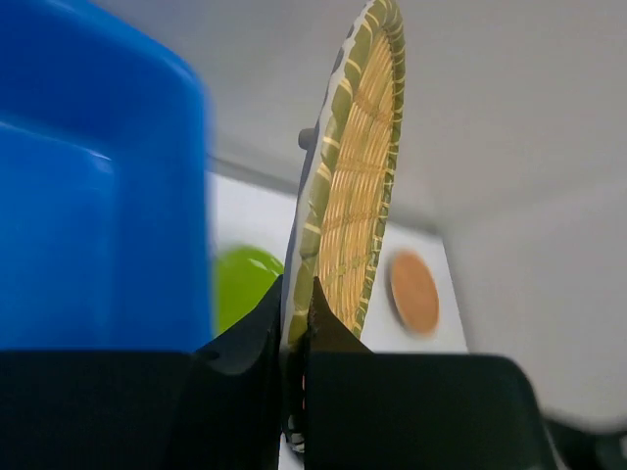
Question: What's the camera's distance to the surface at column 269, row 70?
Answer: 407 millimetres

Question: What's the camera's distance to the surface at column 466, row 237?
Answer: 968 millimetres

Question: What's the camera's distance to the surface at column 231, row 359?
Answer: 71 millimetres

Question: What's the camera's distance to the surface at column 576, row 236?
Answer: 808 millimetres

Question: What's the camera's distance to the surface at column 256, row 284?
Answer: 508 millimetres

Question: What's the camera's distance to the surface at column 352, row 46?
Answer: 106 millimetres

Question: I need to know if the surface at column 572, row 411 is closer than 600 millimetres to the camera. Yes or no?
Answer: no

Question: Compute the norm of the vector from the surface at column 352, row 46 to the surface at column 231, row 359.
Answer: 87 millimetres

